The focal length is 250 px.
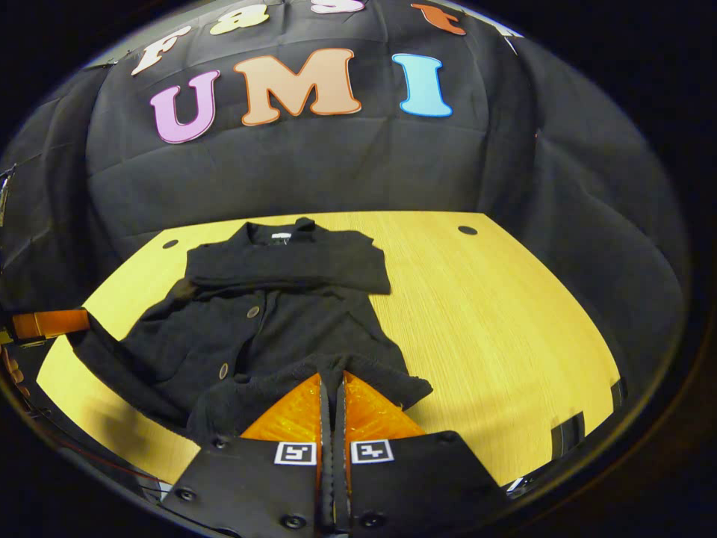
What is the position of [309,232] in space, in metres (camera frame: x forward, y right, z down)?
(0.487, -0.096, -0.085)

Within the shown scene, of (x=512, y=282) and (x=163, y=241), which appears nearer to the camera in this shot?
(x=512, y=282)

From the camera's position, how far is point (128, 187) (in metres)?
0.58

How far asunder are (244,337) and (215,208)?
2.116 feet

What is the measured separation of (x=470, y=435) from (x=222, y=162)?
914 mm

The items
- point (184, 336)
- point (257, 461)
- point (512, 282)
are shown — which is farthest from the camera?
point (512, 282)

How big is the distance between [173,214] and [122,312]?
55.1 centimetres

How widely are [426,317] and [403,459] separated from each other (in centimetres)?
28.6

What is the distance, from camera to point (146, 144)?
51.3cm

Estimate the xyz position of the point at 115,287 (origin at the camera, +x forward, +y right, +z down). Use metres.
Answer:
(0.374, -0.585, 0.030)

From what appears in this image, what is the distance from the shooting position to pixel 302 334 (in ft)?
0.96

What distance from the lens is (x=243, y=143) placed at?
60.5 cm

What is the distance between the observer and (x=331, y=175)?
692 mm

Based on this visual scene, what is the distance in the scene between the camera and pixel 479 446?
0.532 ft

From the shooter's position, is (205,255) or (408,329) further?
(205,255)

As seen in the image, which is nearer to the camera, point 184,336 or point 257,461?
point 257,461

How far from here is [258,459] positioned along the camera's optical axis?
0.162 feet

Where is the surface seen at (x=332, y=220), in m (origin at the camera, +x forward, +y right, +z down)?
(0.637, -0.065, -0.146)

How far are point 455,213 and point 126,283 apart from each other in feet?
3.04

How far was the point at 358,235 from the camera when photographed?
49.4 cm

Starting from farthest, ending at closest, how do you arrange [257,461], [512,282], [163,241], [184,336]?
[163,241]
[512,282]
[184,336]
[257,461]

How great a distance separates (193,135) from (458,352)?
0.94m

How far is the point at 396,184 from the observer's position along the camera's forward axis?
716 millimetres
